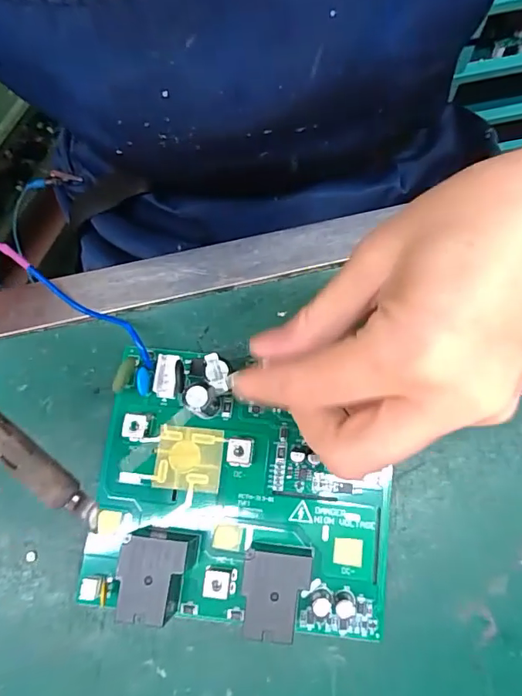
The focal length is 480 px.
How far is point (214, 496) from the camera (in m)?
0.192
